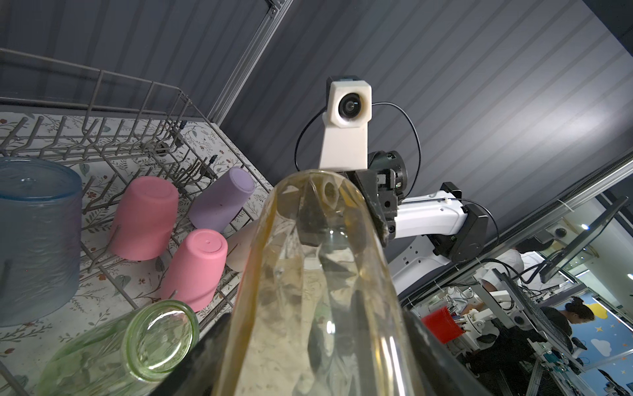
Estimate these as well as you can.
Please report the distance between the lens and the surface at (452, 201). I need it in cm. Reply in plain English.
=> Looks like 38.9 centimetres.
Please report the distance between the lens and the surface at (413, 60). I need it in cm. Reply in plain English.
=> Looks like 66.6 centimetres.
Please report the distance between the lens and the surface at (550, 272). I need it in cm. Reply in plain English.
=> Looks like 56.7 centimetres.
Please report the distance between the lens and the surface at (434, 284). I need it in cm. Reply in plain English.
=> Looks like 81.5 centimetres.
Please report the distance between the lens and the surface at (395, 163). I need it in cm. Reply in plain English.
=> Looks like 29.8 centimetres.
